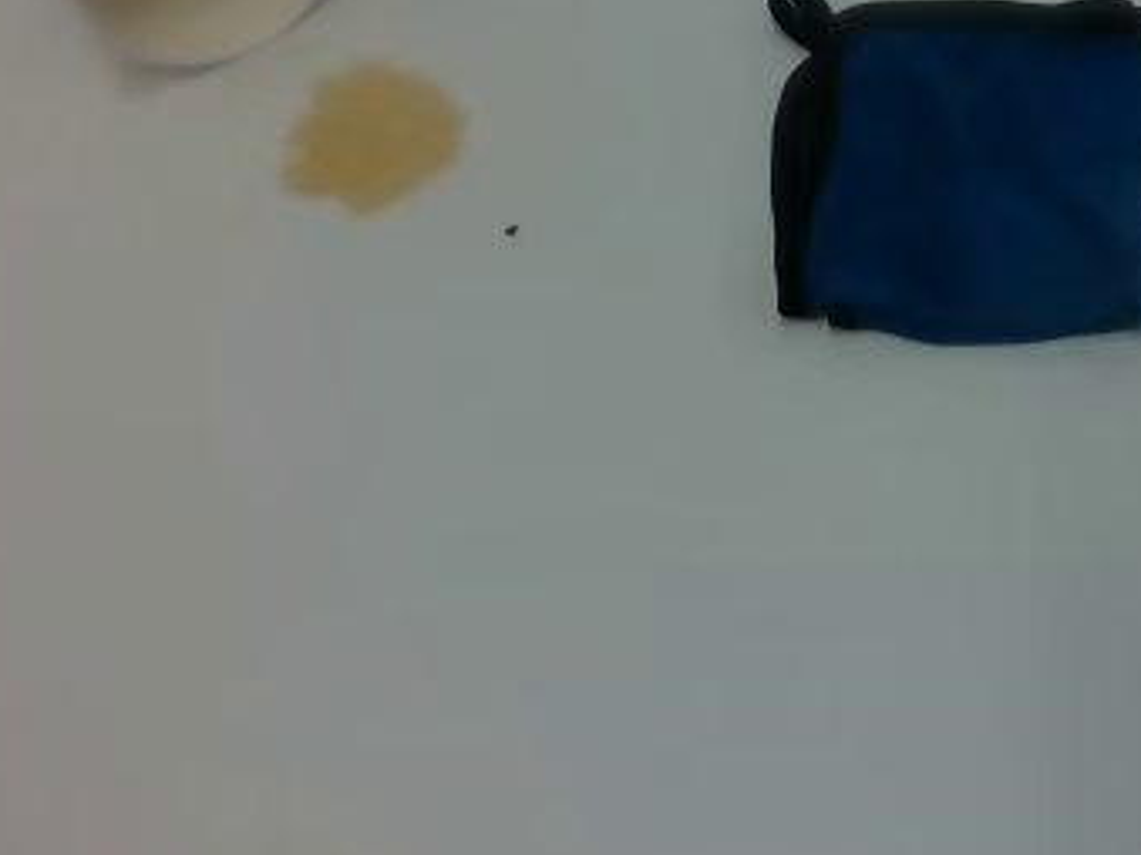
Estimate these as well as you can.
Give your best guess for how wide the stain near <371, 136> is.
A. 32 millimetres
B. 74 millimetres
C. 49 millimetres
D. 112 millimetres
C
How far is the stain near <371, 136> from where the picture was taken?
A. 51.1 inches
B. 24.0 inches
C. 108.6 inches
B
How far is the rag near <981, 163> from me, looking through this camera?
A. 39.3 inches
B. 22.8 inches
B
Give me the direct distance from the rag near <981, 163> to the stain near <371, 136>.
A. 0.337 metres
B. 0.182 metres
B
